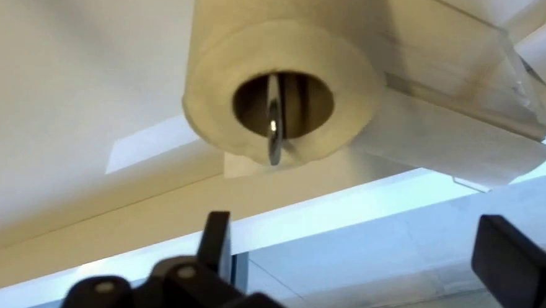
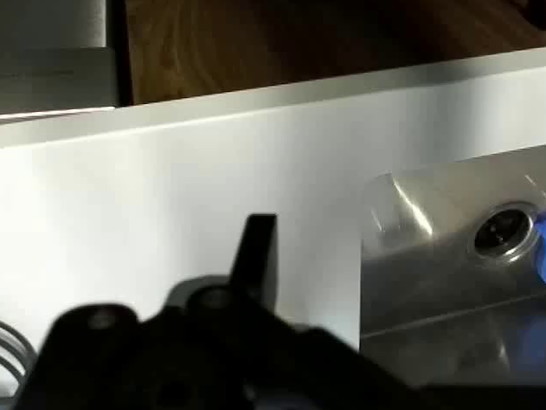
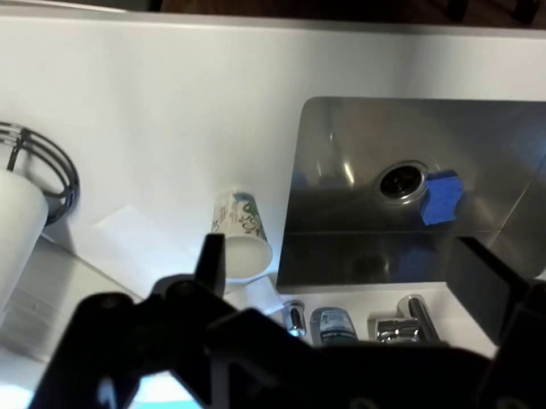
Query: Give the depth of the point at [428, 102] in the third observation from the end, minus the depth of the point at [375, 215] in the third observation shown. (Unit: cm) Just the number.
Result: -54.6
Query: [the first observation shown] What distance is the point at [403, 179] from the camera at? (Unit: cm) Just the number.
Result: 62.8
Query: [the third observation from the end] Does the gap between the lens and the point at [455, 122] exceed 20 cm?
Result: Yes
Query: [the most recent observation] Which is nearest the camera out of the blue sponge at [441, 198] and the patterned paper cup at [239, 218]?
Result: patterned paper cup
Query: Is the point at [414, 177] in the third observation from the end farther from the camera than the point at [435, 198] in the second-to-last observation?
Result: No
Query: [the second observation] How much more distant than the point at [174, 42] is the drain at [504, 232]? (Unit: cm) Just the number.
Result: 30.5
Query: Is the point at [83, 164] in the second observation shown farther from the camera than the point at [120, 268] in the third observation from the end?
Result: No
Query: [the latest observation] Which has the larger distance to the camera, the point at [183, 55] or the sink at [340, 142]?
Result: sink at [340, 142]
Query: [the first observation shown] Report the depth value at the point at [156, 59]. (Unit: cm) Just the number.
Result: 59.3
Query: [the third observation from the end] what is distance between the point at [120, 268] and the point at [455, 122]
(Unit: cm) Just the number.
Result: 65.7
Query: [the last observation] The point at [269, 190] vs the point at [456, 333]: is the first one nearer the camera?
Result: Yes
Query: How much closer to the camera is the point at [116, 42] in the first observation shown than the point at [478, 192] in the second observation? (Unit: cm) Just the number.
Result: 26.4
